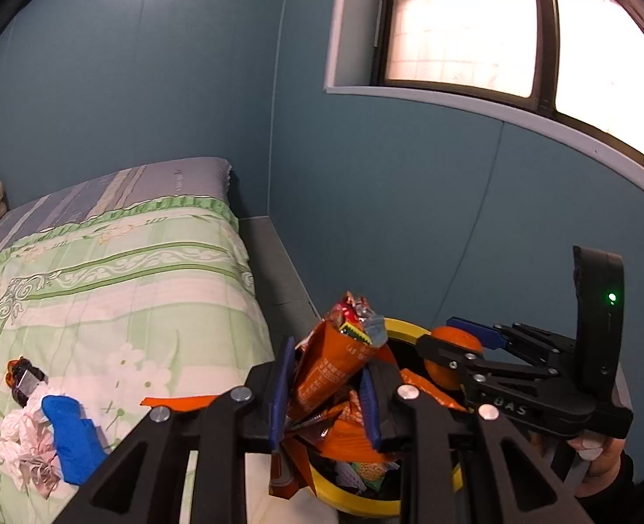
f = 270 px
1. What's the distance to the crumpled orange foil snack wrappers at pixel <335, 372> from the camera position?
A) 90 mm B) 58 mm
A
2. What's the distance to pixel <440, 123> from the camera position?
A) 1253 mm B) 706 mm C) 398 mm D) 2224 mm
C
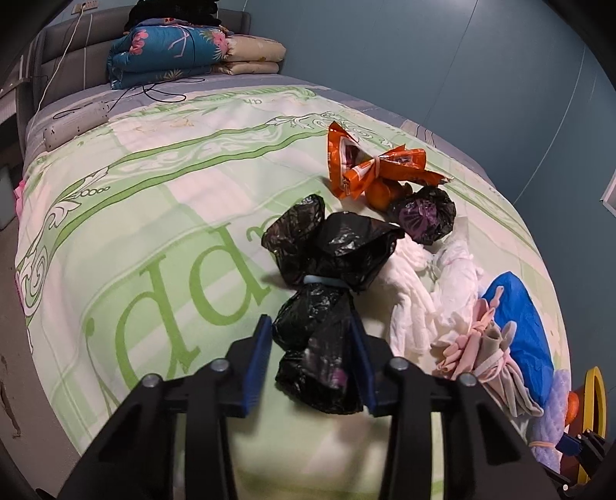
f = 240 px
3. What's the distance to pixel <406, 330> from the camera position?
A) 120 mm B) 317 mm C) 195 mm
A
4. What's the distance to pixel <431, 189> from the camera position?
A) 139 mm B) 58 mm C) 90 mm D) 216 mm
D
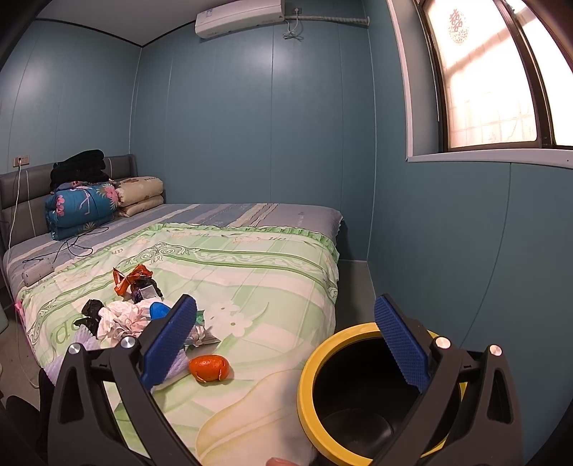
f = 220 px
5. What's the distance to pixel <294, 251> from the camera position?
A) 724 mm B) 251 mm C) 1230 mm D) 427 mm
A
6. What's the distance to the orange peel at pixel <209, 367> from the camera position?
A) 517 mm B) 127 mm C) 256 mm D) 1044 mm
C
